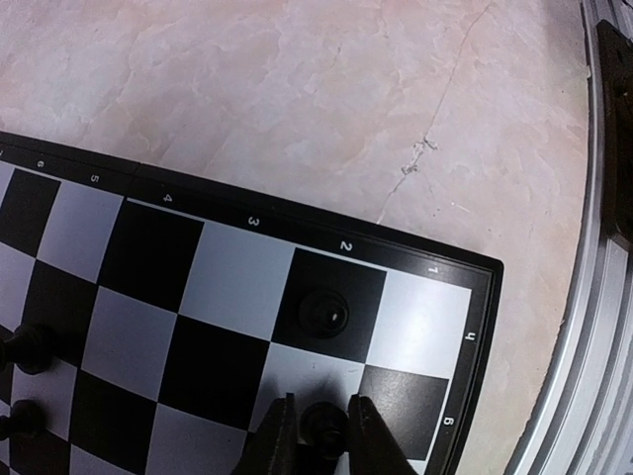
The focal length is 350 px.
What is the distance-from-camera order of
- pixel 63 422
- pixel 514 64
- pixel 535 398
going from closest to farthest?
pixel 63 422 → pixel 535 398 → pixel 514 64

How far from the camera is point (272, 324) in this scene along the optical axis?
0.108 m

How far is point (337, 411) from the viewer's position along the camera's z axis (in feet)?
0.328

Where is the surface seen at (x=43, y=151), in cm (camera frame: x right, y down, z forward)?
(-11.5, -3.6, 11.2)

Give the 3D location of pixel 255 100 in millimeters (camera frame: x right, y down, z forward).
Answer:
(-27, -59, 141)

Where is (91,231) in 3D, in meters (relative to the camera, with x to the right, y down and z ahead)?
(-0.081, -0.002, 0.108)

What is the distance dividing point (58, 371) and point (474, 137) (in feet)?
0.654

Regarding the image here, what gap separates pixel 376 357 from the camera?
10.9cm

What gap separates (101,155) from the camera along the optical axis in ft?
0.376

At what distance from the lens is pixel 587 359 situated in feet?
0.430

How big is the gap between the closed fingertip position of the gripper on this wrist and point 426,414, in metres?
0.040

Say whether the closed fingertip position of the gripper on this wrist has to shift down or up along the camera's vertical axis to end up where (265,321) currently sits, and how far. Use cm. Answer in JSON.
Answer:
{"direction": "up", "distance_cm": 2.4}

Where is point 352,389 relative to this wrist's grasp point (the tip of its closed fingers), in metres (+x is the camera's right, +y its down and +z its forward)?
(0.010, -0.002, 0.012)

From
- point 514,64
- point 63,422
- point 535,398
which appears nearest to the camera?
point 63,422

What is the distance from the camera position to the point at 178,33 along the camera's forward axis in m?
0.145

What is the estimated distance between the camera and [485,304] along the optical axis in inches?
4.57

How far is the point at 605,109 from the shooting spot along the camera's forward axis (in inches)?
6.44

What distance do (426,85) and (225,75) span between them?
0.309 ft

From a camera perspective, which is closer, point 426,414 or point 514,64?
point 426,414

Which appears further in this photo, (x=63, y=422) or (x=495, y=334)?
(x=495, y=334)

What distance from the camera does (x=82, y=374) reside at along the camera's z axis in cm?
9.8

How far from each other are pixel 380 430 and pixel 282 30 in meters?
0.169

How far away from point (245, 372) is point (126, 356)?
1.64 inches

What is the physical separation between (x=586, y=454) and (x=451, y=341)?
12.4 cm

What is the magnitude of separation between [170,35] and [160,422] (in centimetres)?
17.1

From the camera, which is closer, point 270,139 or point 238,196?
point 238,196

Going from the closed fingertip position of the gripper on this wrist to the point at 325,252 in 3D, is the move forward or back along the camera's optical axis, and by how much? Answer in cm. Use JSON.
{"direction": "forward", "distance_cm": 2.0}
